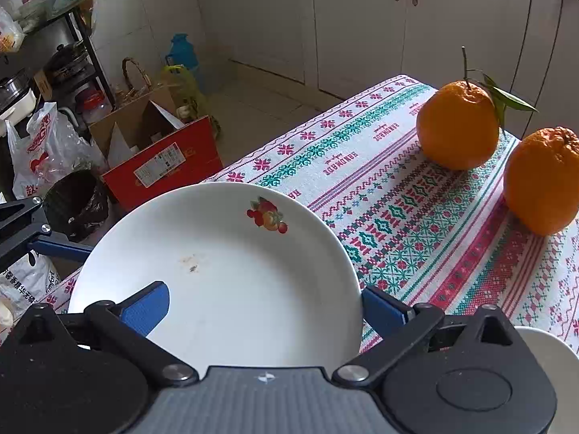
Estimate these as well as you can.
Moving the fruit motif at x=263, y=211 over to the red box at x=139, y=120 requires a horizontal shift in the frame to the left.
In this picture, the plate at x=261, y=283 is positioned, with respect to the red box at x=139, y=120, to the right.
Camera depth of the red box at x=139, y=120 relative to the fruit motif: farther.
